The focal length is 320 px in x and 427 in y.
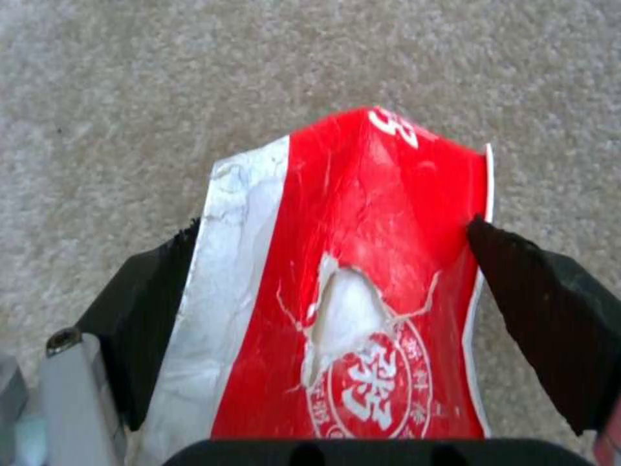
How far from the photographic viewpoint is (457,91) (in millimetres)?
155

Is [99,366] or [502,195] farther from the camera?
[502,195]

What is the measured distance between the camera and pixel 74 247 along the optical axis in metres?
0.149

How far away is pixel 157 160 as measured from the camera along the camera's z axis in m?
0.158

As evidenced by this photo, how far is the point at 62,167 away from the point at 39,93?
0.135ft

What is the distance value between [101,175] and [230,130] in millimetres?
67

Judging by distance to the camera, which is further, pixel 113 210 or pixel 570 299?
pixel 113 210

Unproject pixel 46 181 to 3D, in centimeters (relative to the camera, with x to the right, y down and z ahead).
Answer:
(-13.4, -2.1, 15.7)

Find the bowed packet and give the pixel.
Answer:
(388, 213)

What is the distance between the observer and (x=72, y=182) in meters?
0.158

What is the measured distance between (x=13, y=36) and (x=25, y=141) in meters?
0.058

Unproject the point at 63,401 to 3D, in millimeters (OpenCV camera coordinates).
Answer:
(-48, 24, 61)

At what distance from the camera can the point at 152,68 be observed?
6.76 inches

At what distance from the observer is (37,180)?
0.157 m

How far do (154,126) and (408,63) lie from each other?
5.26 inches

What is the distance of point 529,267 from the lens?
93 millimetres

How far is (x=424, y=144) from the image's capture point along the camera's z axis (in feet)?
0.408

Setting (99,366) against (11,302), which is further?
(11,302)
